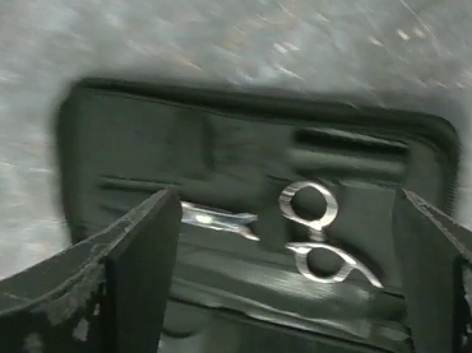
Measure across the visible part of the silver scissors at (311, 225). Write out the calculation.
Real size ≈ 5.5 cm
Endpoints: (290, 185), (342, 281)
Size in pixels = √((342 - 290)² + (281 - 185)²) = 109 px
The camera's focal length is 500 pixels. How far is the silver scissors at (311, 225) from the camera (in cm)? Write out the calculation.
Depth = focal length × real size / size in pixels = 500 × 5.5 / 109 = 25.2 cm
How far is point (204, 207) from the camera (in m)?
0.269
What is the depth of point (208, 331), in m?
0.276
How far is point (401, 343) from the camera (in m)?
0.244
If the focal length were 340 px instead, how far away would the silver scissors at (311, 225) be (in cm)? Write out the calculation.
Depth = focal length × real size / size in pixels = 340 × 5.5 / 109 = 17.2 cm
